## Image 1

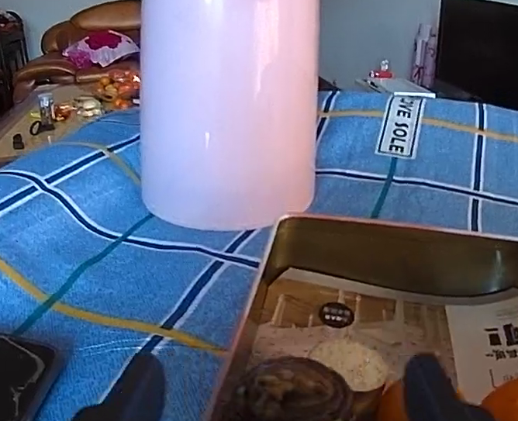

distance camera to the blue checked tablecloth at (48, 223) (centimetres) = 30.1
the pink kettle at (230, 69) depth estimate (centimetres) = 29.1
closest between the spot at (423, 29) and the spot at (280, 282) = spot at (280, 282)
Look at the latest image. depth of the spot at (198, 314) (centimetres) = 24.4
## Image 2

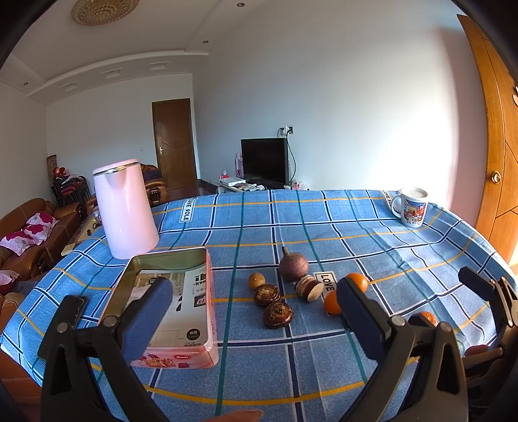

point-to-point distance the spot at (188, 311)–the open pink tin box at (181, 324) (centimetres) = 2.5
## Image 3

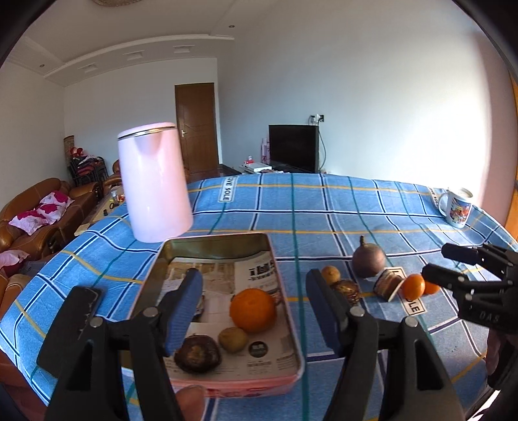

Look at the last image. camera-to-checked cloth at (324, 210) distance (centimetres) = 43.0
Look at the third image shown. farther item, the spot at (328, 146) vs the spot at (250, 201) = spot at (328, 146)
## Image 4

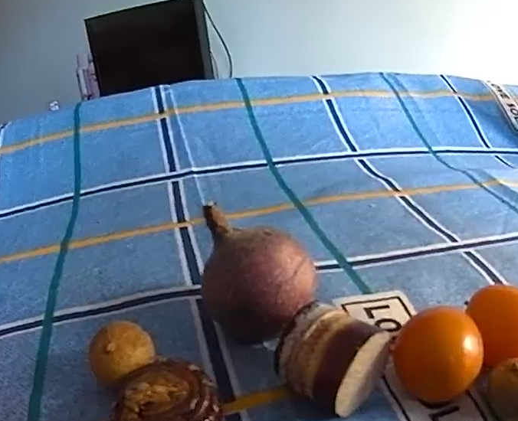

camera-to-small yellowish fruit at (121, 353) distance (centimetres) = 16.2
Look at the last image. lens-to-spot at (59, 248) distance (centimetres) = 28.3
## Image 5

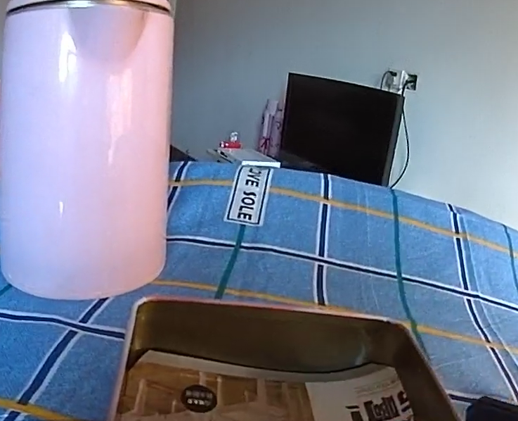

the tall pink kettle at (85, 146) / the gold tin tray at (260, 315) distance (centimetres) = 15.3
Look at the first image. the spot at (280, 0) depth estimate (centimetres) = 28.0
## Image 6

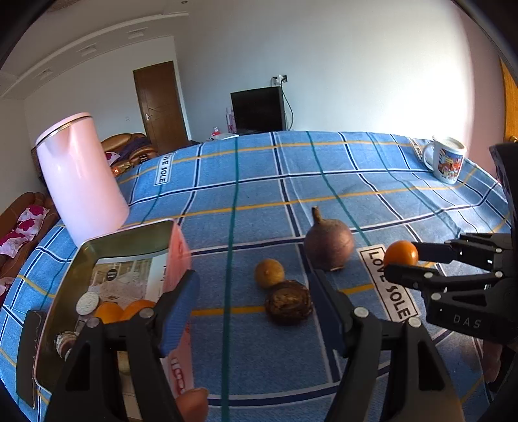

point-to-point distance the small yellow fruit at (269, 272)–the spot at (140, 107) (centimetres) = 442.9
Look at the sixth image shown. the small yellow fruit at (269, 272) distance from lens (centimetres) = 16.4
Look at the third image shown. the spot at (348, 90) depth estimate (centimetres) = 129.7
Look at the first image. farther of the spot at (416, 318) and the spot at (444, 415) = spot at (416, 318)
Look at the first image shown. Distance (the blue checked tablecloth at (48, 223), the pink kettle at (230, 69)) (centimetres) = 15.9
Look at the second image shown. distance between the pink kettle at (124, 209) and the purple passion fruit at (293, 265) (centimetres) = 36.1
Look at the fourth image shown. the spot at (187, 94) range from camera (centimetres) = 43.6
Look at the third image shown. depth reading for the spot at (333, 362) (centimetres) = 13.7
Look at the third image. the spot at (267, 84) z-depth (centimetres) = 224.7
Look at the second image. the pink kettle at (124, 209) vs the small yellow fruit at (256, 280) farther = pink kettle
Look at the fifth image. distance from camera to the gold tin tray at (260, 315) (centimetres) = 22.7
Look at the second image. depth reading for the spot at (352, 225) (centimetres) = 48.0
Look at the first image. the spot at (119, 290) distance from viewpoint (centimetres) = 26.6
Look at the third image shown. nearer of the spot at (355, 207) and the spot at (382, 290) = spot at (382, 290)
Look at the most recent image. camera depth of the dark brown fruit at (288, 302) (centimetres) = 13.8
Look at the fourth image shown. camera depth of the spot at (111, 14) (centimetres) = 184.8
